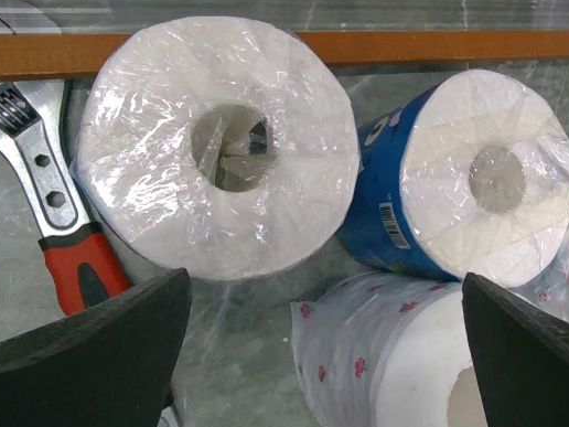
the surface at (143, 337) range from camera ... 12.0 centimetres
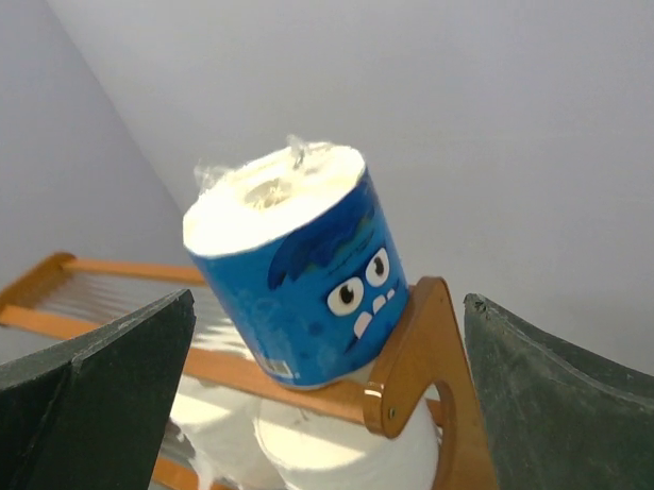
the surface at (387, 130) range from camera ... 51.1 centimetres
